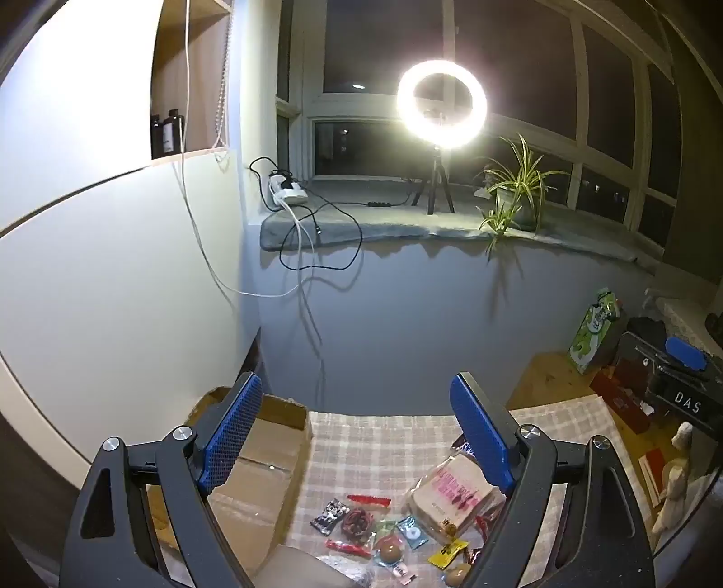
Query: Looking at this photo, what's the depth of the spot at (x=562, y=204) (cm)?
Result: 128.1 cm.
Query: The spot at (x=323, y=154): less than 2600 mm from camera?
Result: Yes.
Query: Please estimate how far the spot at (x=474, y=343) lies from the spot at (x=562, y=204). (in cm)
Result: 122.3 cm.
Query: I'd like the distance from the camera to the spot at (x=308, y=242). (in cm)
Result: 67.4 cm.
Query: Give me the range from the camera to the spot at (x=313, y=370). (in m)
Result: 0.909 m.
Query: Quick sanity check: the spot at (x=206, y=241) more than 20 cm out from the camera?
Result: Yes.
